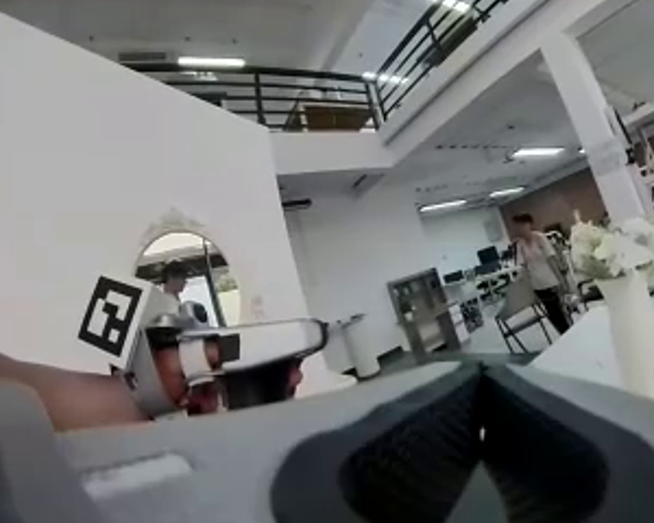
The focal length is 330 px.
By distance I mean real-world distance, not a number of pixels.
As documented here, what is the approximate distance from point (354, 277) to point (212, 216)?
3263mm

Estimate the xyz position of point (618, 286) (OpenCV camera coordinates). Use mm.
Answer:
(373, 51, 325)

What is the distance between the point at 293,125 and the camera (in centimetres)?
422.1

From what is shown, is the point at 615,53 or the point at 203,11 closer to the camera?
the point at 615,53

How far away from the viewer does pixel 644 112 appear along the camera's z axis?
128.6 centimetres

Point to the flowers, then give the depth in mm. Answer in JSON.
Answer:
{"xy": [622, 249], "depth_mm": 301}

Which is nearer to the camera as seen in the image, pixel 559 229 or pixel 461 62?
pixel 461 62

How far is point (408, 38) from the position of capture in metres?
3.285

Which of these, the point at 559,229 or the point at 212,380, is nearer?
the point at 212,380

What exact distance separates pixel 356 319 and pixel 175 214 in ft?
10.306

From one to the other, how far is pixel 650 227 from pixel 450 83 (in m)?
2.934

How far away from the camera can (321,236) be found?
188.22 inches

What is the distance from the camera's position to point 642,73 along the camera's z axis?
225.9cm

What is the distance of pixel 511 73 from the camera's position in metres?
2.041

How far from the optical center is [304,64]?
612.8cm

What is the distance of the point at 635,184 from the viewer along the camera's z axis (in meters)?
1.369

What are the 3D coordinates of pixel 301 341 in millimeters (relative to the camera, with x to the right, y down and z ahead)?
(-20, 58, 260)

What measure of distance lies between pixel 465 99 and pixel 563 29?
1101mm
